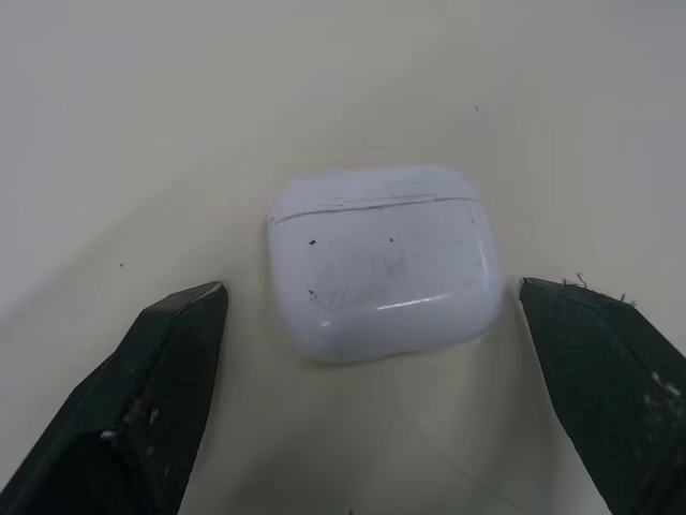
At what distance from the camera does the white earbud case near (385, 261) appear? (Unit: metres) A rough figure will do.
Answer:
0.09 metres
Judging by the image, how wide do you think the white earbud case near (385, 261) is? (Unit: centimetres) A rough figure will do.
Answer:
5 centimetres
